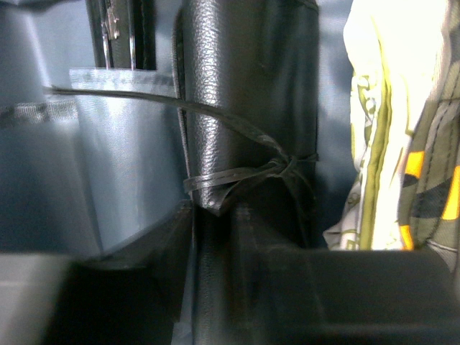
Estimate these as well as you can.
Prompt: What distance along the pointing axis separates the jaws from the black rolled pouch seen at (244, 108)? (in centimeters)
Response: 2.1

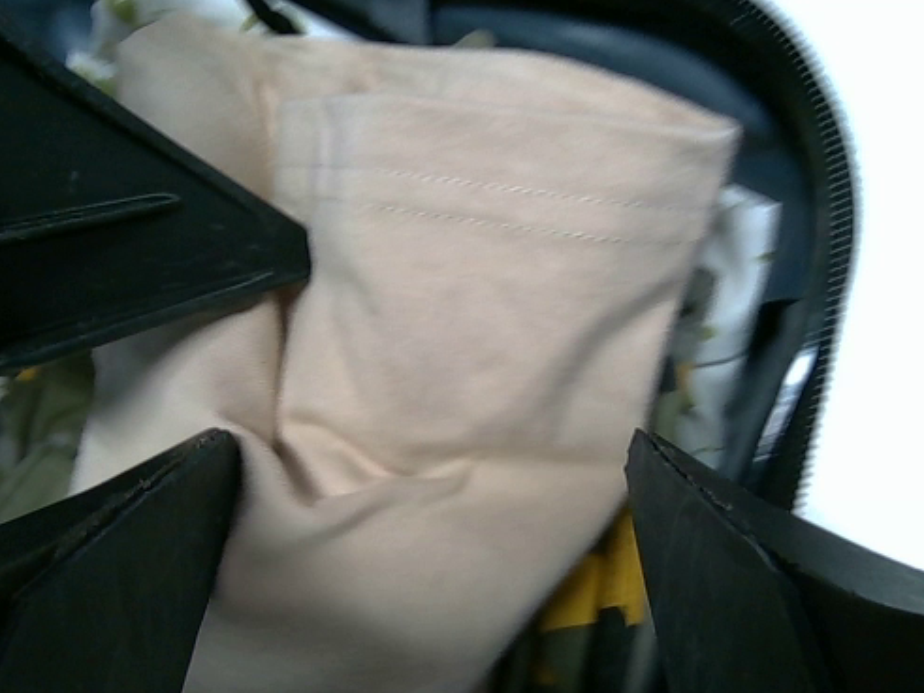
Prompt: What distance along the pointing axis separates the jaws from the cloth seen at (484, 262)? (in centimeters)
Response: 3.0

